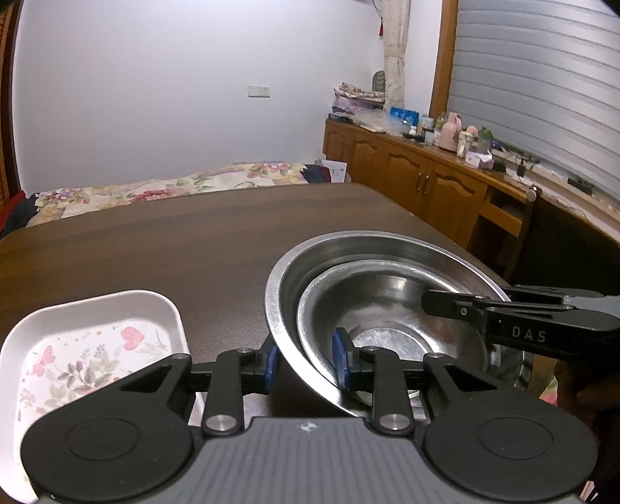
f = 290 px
Q: Camera distance of pixel column 491, row 259?
A: Approximately 5 ft.
Q: Which is nearest the camera out of pixel column 236, row 332 and pixel column 207, row 135?
A: Pixel column 236, row 332.
Q: Is pixel column 247, row 59 farther from the camera than pixel column 486, row 356, or is it the other way around?
A: Pixel column 247, row 59.
